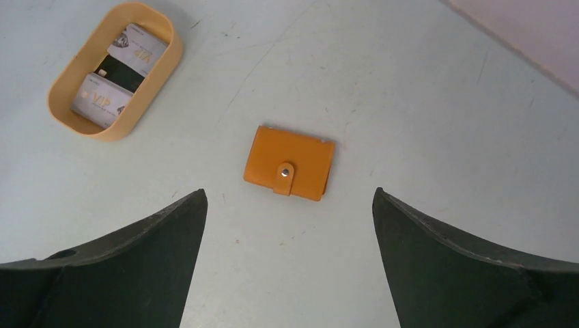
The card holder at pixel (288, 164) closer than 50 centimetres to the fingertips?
Yes
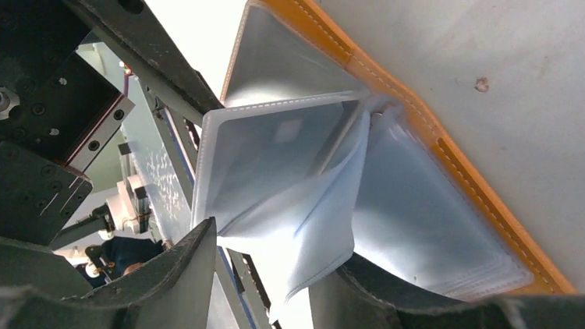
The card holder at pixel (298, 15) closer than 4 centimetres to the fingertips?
No
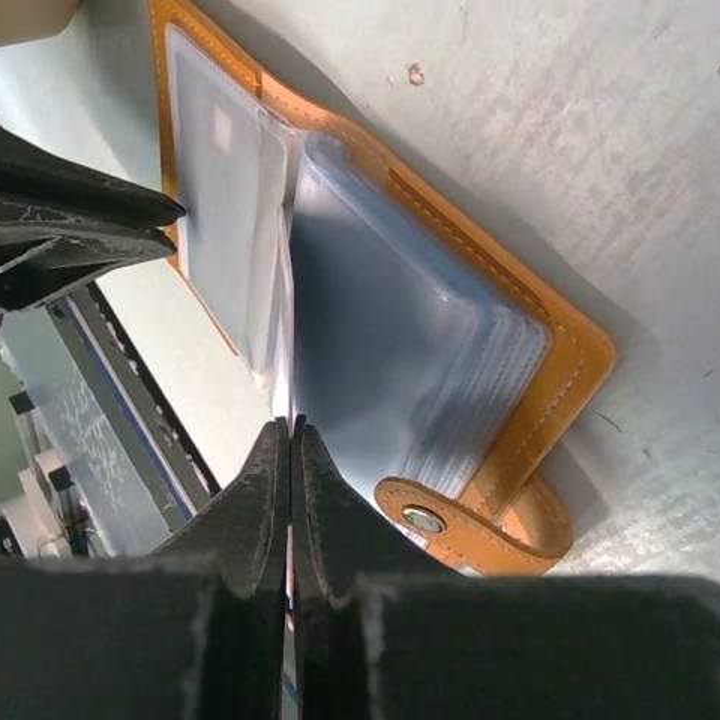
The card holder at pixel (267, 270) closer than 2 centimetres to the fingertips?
No
